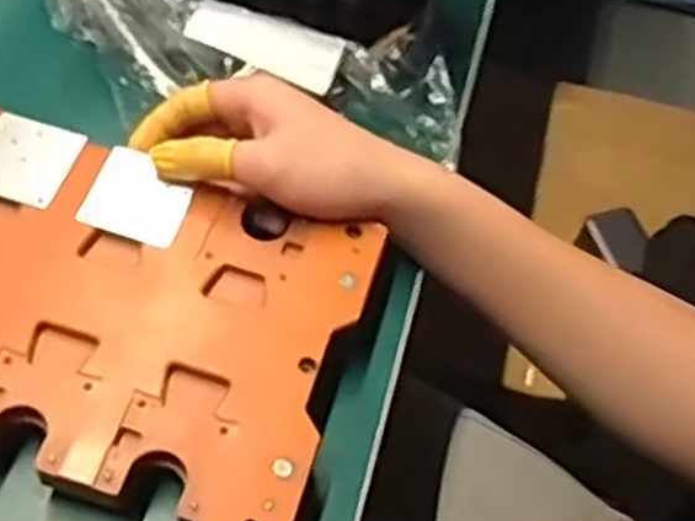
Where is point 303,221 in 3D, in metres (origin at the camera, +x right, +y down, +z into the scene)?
(-0.021, -0.019, 0.451)

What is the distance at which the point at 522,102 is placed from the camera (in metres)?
1.165

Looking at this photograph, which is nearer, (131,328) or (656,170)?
(131,328)

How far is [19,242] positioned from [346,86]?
197 millimetres

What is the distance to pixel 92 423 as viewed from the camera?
382 mm

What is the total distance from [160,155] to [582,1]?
1.358 metres

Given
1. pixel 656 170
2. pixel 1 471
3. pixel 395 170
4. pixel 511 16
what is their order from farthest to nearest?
1. pixel 511 16
2. pixel 656 170
3. pixel 395 170
4. pixel 1 471

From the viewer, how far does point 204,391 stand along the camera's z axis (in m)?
0.397

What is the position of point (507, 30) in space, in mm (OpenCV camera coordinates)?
(281, -406, 1674)

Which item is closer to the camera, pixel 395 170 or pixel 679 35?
pixel 395 170

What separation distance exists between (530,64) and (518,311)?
1.331m

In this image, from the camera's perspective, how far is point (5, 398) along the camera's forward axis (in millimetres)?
384

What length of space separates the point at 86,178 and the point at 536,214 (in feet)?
2.266

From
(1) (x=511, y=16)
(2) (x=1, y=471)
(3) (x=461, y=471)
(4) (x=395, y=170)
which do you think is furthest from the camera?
(1) (x=511, y=16)

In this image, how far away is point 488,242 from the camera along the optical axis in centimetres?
45.3

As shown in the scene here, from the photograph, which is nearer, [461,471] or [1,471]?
[1,471]

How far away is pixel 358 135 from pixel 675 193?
0.631 m

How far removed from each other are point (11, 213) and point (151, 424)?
0.414 feet

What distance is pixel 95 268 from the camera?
1.386 ft

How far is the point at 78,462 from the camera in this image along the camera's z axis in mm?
371

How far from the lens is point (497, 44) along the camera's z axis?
5.502 ft

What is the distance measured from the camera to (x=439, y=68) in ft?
1.800

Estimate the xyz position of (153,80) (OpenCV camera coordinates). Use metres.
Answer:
(-0.104, -0.097, 0.504)
